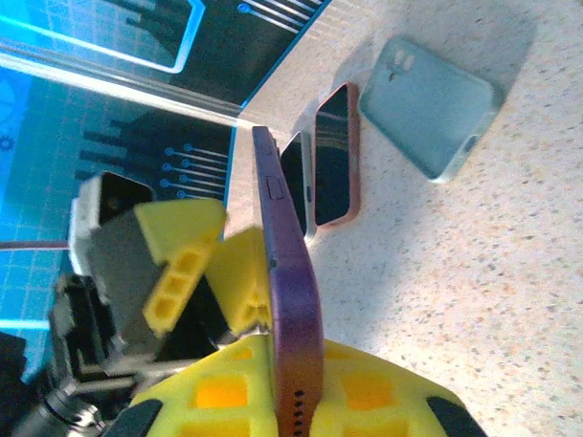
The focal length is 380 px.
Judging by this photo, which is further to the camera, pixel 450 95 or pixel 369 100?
pixel 369 100

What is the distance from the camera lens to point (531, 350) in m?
0.197

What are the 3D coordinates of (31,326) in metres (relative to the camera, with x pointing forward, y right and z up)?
(0.674, -0.477, -0.198)

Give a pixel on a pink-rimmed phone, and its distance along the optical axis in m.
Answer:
[331,157], 0.404 m

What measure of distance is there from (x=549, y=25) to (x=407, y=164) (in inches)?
4.98

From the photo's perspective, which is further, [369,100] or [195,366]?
[369,100]

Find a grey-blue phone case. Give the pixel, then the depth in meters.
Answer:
(431,103), 0.290 meters

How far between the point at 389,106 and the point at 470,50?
84 millimetres

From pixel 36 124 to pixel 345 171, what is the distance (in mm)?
670

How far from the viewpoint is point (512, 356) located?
0.674 feet

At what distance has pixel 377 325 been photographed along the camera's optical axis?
309 millimetres

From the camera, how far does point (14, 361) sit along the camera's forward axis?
0.682 ft

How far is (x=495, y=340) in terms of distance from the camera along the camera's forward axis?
0.216 m

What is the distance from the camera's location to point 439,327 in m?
0.253

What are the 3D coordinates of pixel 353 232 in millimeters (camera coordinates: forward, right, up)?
(362, 60, -14)

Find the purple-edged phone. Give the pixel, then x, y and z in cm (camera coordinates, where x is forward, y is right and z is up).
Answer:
(291, 271), at (6.6, 0.0, -0.9)

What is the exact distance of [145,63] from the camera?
0.741 meters

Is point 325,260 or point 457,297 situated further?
point 325,260

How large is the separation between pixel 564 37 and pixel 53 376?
34.4cm

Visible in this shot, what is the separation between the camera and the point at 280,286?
0.209 ft
